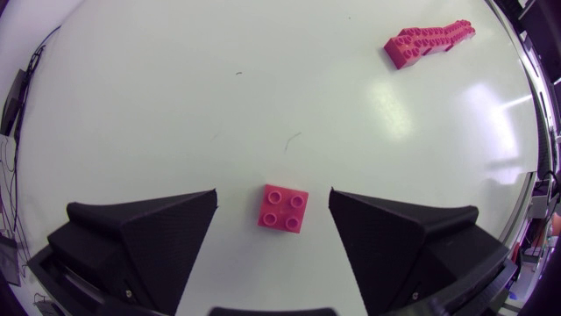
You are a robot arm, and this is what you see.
Depth to the small red square brick at (283, 209), please. I need it in cm.
approximately 13.6 cm
Quick check: width of the small red square brick at (283, 209), in cm?
approximately 3.2 cm
